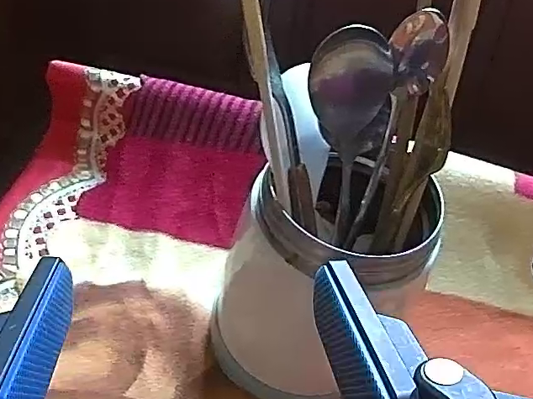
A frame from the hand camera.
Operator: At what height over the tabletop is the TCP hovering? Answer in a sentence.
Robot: To bring its tips level with the tabletop, the hand must descend 16.2 centimetres.
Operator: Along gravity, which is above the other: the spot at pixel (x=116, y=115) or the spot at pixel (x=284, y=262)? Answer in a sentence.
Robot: Of the spot at pixel (x=116, y=115) and the spot at pixel (x=284, y=262), the spot at pixel (x=284, y=262) is higher.
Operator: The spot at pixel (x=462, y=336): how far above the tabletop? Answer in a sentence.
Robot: The spot at pixel (x=462, y=336) is 0.0 centimetres above the tabletop.
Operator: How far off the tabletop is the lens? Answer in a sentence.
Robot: The lens's height over the tabletop is 27.3 centimetres.
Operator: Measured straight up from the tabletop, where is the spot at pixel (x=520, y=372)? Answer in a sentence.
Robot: Relative to the tabletop, the height of the spot at pixel (x=520, y=372) is 0.0 centimetres.
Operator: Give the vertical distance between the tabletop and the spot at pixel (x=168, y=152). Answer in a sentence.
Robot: Measured up from the tabletop, the spot at pixel (x=168, y=152) is at 2.4 centimetres.
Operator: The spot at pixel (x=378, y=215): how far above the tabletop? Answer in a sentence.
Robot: Measured up from the tabletop, the spot at pixel (x=378, y=215) is at 10.3 centimetres.
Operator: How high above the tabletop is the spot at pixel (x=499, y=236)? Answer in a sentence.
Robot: The spot at pixel (x=499, y=236) is 2.9 centimetres above the tabletop.
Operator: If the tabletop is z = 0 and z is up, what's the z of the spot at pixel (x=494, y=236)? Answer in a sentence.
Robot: Relative to the tabletop, the height of the spot at pixel (x=494, y=236) is 2.8 centimetres.
